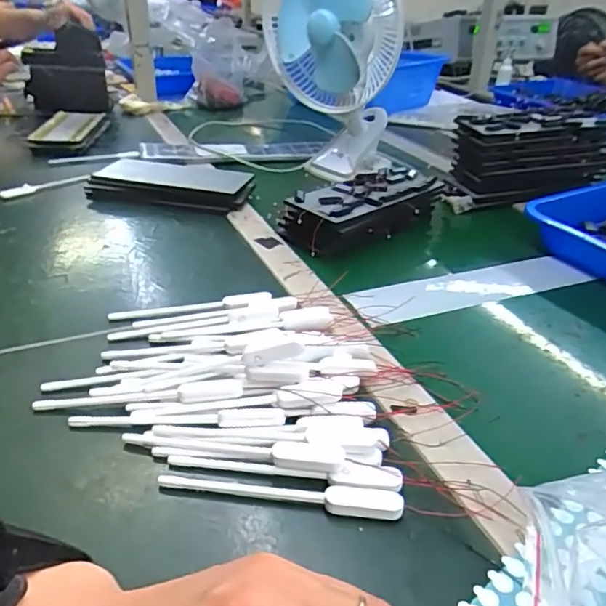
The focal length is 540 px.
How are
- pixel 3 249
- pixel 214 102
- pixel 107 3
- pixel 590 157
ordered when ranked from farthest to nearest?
1. pixel 107 3
2. pixel 214 102
3. pixel 590 157
4. pixel 3 249

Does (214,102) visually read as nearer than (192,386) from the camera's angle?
No

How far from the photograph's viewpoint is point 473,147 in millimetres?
719

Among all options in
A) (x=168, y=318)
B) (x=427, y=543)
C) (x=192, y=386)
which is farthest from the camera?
(x=168, y=318)

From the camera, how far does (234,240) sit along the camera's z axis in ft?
2.041

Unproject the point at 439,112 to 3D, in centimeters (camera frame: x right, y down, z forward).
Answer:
(28.0, -38.9, 111.4)

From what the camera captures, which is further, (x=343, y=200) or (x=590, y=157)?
(x=590, y=157)

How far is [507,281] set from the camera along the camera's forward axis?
60.4 cm

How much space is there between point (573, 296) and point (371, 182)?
25.6 cm

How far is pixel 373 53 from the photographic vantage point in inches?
29.22

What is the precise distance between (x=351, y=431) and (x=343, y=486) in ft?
0.119

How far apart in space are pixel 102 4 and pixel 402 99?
1182mm

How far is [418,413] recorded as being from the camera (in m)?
0.393

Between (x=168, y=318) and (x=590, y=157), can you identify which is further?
(x=590, y=157)

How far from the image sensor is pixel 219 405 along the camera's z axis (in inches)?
14.81

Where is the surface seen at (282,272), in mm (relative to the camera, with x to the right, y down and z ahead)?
(-21, -31, 565)

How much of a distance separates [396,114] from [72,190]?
27.11 inches

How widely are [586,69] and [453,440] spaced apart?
125.9 cm

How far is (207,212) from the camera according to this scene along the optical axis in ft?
2.256

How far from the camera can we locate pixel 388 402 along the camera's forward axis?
15.59 inches

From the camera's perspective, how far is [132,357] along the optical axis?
426 mm

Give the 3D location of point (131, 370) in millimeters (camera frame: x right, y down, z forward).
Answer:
(-130, 51, 411)

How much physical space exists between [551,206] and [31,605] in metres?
0.642
